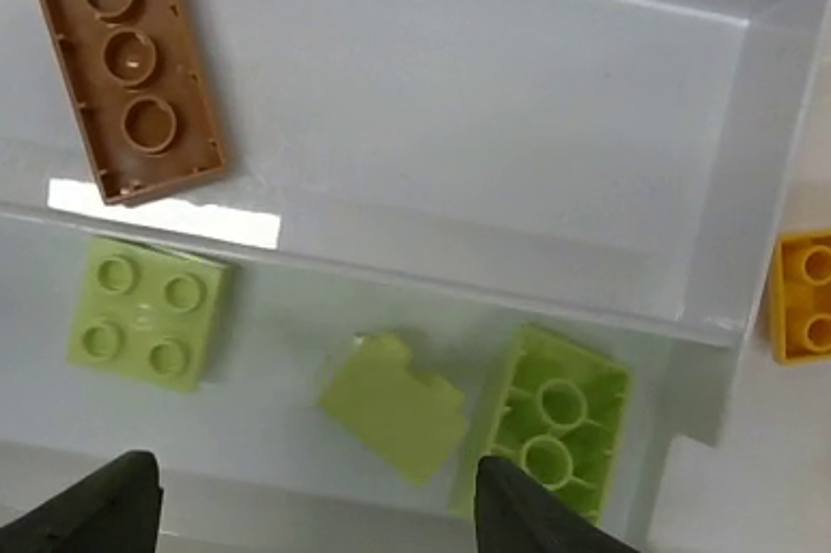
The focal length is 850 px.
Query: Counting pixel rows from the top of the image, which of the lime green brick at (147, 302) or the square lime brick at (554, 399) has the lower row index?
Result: the lime green brick
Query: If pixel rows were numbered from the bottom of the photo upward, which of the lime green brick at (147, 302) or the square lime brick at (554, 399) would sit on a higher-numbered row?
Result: the lime green brick
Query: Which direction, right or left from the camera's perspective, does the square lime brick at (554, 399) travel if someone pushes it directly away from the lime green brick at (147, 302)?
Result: right
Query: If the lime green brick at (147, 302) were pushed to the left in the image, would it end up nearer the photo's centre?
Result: no
